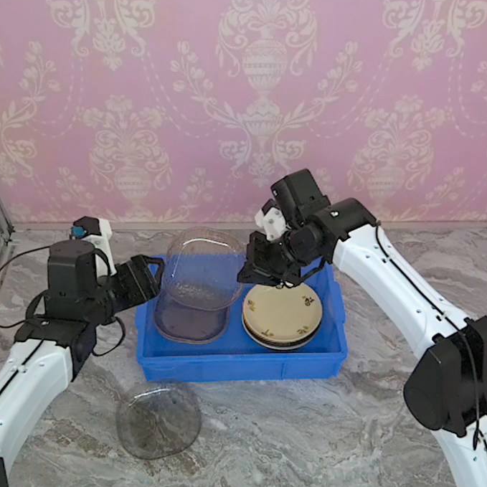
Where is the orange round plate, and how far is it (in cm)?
(257, 339), 100.2 cm
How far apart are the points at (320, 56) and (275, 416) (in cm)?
64.7
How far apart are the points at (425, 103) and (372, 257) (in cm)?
51.9
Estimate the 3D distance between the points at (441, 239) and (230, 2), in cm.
69.4
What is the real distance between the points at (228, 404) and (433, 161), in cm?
66.8
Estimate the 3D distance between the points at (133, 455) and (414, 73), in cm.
84.0
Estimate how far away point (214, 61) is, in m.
0.96
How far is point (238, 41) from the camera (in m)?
0.93
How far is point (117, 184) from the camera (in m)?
1.18
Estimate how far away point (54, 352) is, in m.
0.60
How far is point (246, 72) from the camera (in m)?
0.98
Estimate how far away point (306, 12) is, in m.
0.90
